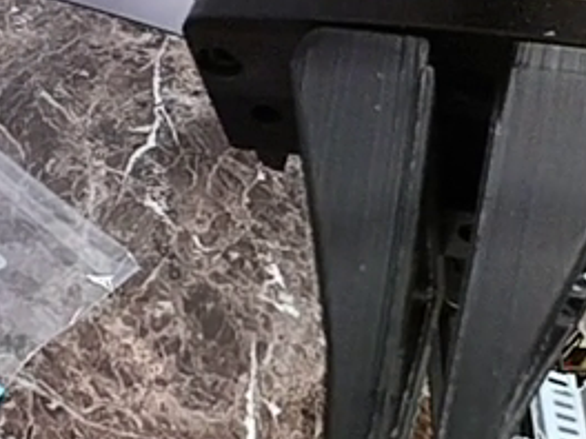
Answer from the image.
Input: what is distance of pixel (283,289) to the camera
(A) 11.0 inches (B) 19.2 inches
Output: B
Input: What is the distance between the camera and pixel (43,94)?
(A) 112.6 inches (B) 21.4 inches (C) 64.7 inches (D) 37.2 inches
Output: B
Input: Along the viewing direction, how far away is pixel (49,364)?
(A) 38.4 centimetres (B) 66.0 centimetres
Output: A
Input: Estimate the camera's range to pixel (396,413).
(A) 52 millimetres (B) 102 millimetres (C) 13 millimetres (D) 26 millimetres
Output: B
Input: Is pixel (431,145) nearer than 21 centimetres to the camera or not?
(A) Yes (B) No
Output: A
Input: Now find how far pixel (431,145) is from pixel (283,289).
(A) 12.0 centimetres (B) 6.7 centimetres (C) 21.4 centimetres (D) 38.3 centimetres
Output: D
